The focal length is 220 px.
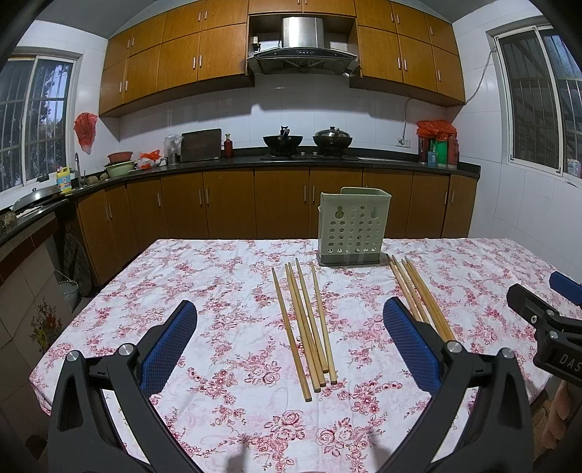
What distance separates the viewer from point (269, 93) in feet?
5.688

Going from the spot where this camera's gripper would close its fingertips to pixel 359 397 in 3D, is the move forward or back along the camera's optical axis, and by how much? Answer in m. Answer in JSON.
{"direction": "forward", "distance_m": 0.043}

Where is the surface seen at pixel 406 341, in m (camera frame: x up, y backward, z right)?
(-0.047, -0.083, 0.052)

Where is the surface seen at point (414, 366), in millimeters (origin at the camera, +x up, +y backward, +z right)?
(-54, -71, 52)

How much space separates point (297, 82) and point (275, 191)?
1119 mm

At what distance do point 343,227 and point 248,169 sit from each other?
47.14 inches

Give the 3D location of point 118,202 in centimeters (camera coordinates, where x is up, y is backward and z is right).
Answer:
(27.1, -138.0, -136.3)

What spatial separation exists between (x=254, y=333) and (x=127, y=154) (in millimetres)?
2331

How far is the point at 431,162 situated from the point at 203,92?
2.193 metres

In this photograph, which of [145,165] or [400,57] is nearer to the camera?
[400,57]

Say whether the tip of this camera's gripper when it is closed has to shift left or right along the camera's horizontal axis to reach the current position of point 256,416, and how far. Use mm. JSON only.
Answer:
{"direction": "left", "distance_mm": 31}

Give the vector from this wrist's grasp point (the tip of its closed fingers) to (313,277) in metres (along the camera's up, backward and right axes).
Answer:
(-0.038, -0.261, 0.042)

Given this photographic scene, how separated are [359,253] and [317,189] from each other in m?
1.137

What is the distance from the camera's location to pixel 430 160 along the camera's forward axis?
166.2 centimetres

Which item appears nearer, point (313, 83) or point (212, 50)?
point (212, 50)

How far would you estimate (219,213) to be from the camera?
1.563 m

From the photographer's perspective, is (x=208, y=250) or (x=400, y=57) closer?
(x=208, y=250)

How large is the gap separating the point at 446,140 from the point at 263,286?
86.22 inches

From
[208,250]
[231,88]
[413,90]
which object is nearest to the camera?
[208,250]

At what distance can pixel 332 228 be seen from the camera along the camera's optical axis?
1.312 feet

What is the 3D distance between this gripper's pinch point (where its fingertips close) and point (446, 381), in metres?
0.098

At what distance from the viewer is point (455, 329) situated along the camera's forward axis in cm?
23.9

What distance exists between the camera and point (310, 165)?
4.740ft

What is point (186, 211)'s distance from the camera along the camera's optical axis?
155.6 centimetres

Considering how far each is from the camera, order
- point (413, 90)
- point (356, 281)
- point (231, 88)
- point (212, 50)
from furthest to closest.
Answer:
point (231, 88) → point (413, 90) → point (212, 50) → point (356, 281)

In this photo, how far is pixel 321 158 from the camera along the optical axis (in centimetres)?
150.3

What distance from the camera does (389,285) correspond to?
359 mm
